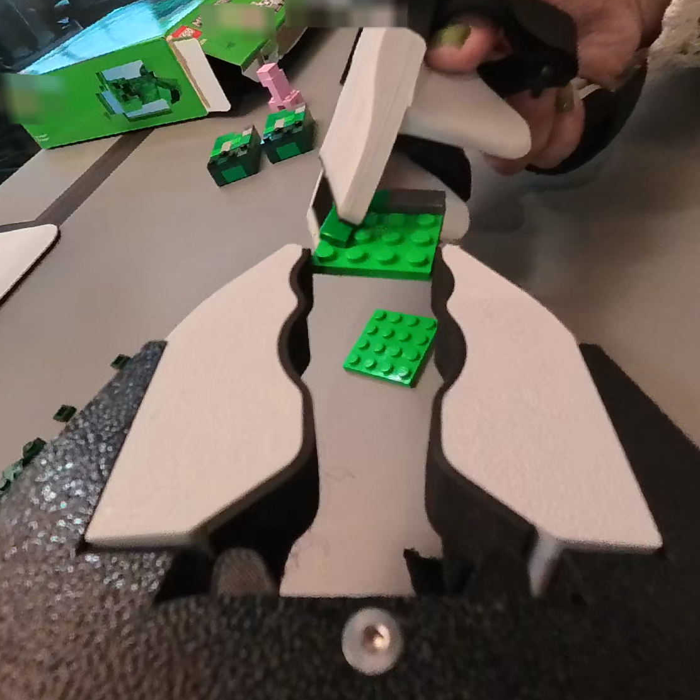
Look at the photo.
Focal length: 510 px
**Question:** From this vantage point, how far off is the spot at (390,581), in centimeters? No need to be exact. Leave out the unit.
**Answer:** 16

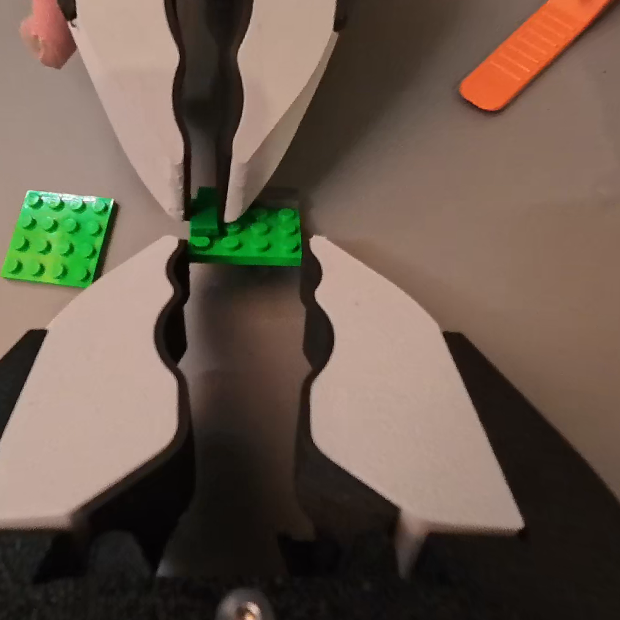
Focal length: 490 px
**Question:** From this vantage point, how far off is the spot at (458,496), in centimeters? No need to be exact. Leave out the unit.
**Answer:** 7

